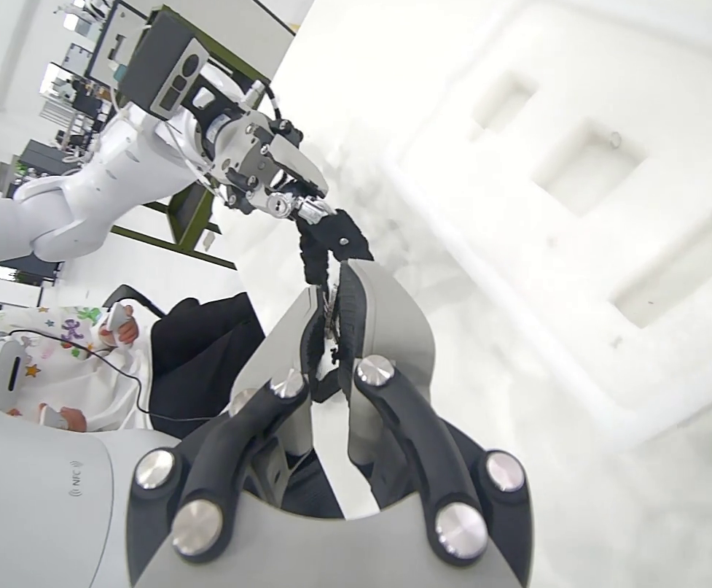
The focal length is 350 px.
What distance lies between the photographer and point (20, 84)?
175.22 inches

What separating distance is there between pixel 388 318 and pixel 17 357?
37.56 inches

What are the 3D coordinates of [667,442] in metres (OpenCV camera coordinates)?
(0.183, 0.087, 0.196)

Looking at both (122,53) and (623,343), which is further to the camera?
(122,53)

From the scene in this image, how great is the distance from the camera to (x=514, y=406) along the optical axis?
25.9 cm

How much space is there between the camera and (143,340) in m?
0.911

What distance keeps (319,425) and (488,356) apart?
21.5 centimetres

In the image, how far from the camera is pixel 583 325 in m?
0.207

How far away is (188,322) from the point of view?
2.893ft

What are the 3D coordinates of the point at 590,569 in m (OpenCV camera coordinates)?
(0.148, 0.173, 0.208)

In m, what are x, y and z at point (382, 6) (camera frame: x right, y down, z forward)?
(0.035, -0.395, 0.452)

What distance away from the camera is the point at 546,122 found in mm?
245

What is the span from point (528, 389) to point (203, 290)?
2.122 m

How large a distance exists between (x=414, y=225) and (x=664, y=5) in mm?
255

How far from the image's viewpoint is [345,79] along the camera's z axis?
482mm

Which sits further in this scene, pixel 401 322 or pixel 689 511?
pixel 689 511

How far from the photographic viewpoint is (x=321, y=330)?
0.113 m

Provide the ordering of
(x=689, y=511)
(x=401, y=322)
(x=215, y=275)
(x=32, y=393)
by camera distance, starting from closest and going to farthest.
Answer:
(x=401, y=322)
(x=689, y=511)
(x=32, y=393)
(x=215, y=275)

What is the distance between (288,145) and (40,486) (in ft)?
1.295

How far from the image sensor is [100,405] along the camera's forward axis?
0.791 metres

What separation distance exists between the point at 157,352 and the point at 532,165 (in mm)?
953

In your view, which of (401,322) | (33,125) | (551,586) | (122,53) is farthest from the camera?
(33,125)

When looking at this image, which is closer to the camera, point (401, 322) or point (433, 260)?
point (401, 322)
